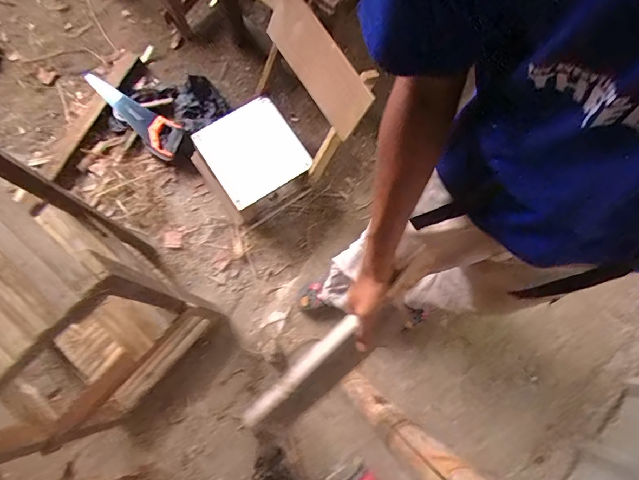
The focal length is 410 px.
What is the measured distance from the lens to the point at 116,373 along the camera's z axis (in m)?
0.90

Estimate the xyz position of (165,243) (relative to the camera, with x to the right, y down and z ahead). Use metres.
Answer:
(-0.525, 0.015, 1.396)

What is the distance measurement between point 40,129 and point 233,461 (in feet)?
4.43

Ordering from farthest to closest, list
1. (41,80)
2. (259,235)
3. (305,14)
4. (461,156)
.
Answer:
(41,80)
(259,235)
(305,14)
(461,156)

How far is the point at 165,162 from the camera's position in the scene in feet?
4.80

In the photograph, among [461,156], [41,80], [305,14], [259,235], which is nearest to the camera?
[461,156]

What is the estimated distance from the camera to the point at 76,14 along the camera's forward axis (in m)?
1.64

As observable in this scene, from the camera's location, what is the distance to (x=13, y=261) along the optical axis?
0.61 metres

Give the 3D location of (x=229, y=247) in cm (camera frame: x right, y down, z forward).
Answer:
(-30.8, 3.0, 140.7)

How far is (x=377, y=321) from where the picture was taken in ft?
1.88

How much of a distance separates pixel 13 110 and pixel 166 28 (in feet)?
2.07

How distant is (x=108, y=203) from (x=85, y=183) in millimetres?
104

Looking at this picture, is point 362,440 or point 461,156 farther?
point 362,440

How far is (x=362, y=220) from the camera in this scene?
55.02 inches

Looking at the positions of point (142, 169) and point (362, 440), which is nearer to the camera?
point (362, 440)

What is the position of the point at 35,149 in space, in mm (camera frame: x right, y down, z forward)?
(-1026, -322, 1509)

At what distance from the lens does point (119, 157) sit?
4.815 feet

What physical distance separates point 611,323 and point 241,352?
120.2 centimetres

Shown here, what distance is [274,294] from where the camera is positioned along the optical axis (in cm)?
136.3

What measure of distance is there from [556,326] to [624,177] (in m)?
1.18

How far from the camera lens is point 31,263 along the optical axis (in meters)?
0.61

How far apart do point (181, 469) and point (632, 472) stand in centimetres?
123.5

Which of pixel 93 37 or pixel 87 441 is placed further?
pixel 93 37
